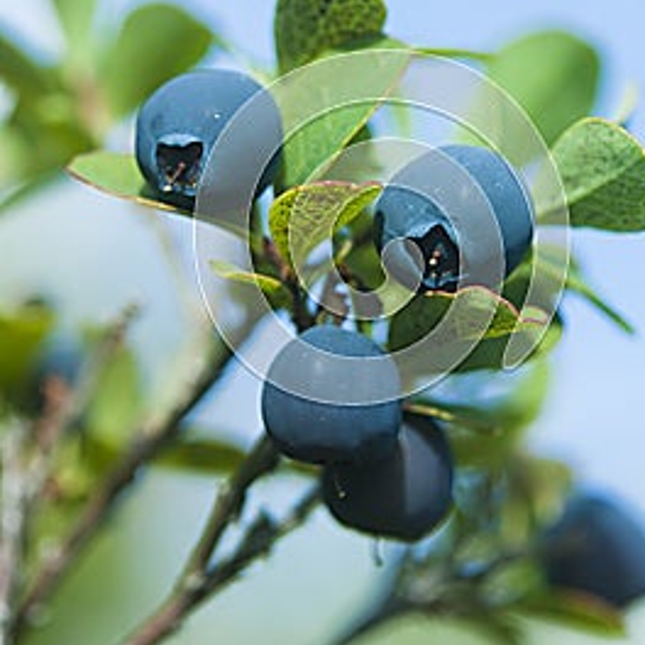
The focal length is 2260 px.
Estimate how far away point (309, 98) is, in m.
0.140
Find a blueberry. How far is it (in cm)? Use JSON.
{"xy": [453, 221], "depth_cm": 13.3}
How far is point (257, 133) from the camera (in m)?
0.137
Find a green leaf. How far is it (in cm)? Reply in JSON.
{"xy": [458, 318], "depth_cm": 13.5}
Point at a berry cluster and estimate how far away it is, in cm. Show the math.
Position in the image: (348, 365)
Edges: (196, 72), (612, 604)
Size in pixels = √((612 - 196)² + (604 - 72)²) = 675 px
Actual size ≈ 4.1 cm
Distance = focal length × actual size / size in pixels = 2260 × 4.1 / 675 = 13.7 cm
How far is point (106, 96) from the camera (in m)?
0.183
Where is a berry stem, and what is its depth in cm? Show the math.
Position in the image: (120, 482)
Edges: (10, 631), (247, 326)
Size in pixels = √((247 - 10)² + (631 - 326)²) = 386 px
Actual size ≈ 2.8 cm
Distance = focal length × actual size / size in pixels = 2260 × 2.8 / 386 = 16.4 cm
